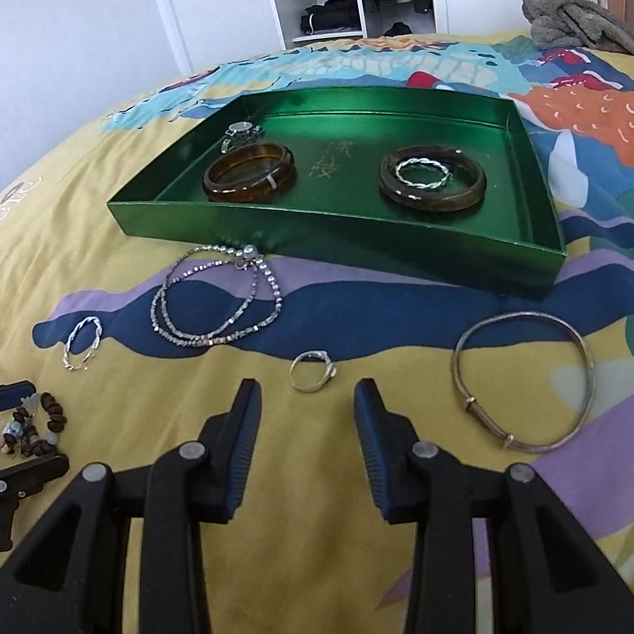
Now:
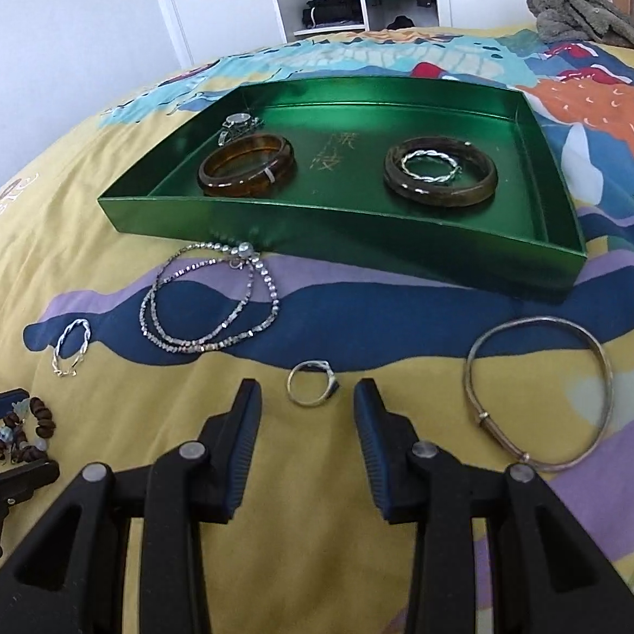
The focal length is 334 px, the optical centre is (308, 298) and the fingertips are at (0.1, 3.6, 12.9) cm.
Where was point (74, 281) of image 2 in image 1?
[83, 282]
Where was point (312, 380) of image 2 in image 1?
[312, 369]
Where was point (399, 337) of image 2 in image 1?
[393, 330]
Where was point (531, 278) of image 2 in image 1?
[516, 276]
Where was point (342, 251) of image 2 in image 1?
[341, 253]
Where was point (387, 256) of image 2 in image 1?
[382, 257]
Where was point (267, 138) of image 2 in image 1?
[268, 146]
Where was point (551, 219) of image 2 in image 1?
[536, 222]
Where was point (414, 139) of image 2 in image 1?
[408, 147]
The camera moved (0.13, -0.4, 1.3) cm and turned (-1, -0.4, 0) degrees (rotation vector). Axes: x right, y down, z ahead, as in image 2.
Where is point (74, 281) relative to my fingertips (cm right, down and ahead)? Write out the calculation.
Same point in image 1: (83, 282)
Lens distortion: too large to triangulate
Depth ≈ 20.5 cm
Right of the camera ≈ -17.6 cm
Down from the camera ≈ -1.3 cm
Offset = (right, down, depth) - fingertips = (-17.6, -1.3, 20.5) - (0.1, 3.6, 12.9) = (-17.7, -4.9, 7.6) cm
If I closed now, would that point be between the fingertips? no
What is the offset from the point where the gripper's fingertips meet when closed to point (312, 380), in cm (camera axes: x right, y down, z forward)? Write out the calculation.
Same point in image 1: (312, 369)
Lens distortion: small
Without the rotation = (312, 369) rotated by (1, 0.4, 0) degrees = (314, 363)
Shift in y = 363 - 380 = -17 px
Pixels from centre = 363 - 298 = 65 px
Depth = (focal length · move down - pixels from centre · move ahead) / shift = (334 · (-0.4) - 65 · 1.3) / (-17) = (-133.6 - 84.5) / (-17) = -218.1 / (-17) = 12.8 cm
Right of the camera = (x - centre x) · depth / focal length = (312 - 308) · 12.8 / 334 = 0.2 cm
Down from the camera = (y - centre y) · depth / focal length = (380 - 298) · 12.8 / 334 = 3.1 cm
Offset = (right, down, depth) - fingertips = (0.2, 3.1, 12.8) - (0.1, 3.6, 12.9) = (0.1, -0.5, -0.1) cm
If I closed now, would that point be between the fingertips? yes
